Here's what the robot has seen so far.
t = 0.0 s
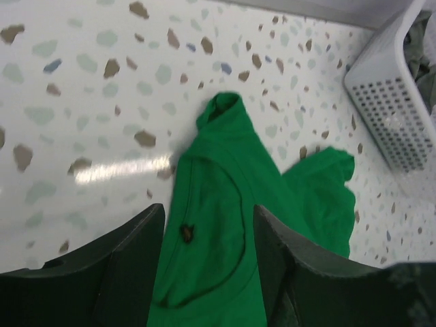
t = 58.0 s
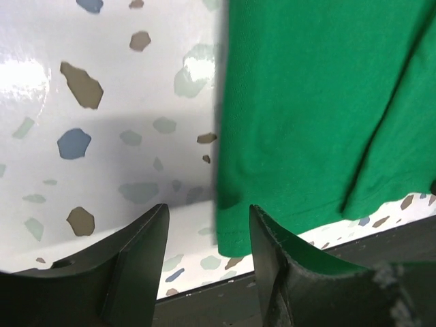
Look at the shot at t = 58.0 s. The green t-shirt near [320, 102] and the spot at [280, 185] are 2.1 in apart.
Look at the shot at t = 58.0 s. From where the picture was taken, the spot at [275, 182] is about 6.4 in away.
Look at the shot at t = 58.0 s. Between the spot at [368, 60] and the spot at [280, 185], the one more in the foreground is the spot at [368, 60].
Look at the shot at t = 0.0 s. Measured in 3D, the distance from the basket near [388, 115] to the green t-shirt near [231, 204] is 11.3 in.
